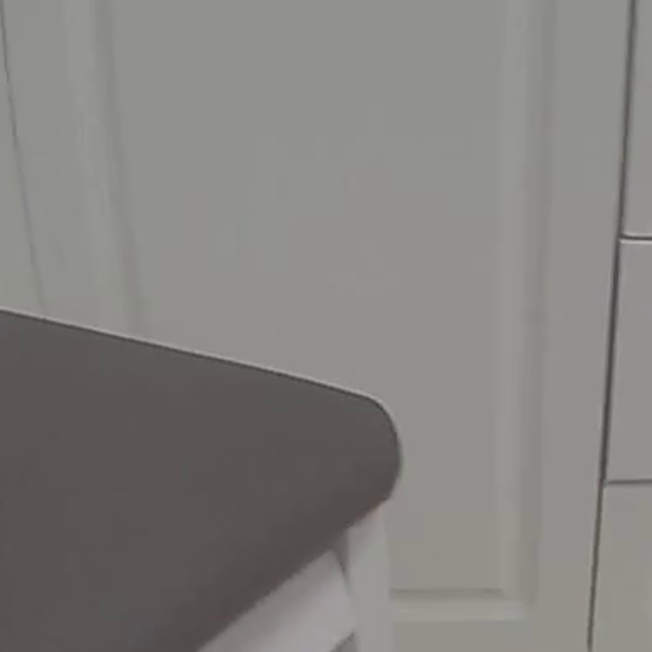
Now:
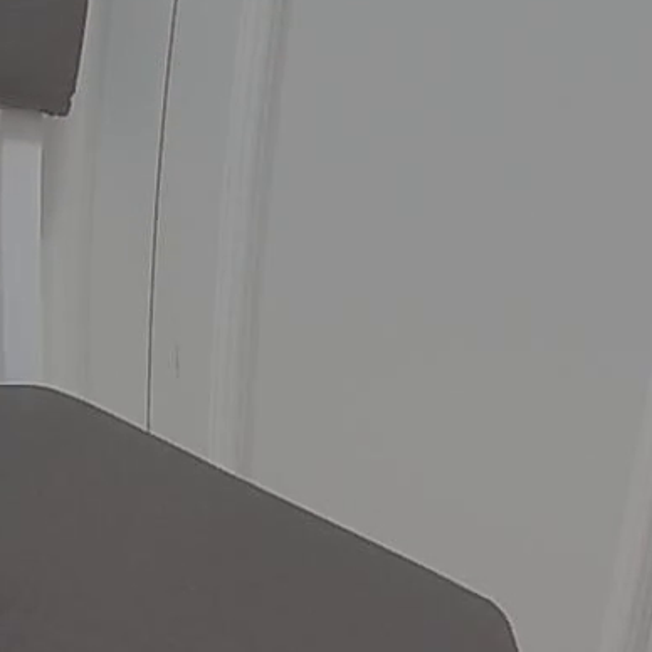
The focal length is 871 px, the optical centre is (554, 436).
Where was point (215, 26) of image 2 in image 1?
out of view
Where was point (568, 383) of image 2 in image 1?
[425, 209]
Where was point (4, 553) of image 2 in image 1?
out of view
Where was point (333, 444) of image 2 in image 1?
[218, 303]
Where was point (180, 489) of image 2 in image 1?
[81, 358]
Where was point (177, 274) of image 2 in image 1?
[43, 172]
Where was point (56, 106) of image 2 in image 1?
out of view
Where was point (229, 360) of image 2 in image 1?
[107, 243]
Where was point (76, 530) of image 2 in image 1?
out of view
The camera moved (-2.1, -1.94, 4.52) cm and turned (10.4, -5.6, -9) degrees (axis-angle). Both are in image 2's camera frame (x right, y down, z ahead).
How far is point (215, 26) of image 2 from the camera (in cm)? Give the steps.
Match in image 1: out of view, so can't triangulate
Depth ≈ 47.5 cm
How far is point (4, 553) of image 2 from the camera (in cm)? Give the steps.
Match in image 1: out of view, so can't triangulate
Depth ≈ 26.7 cm
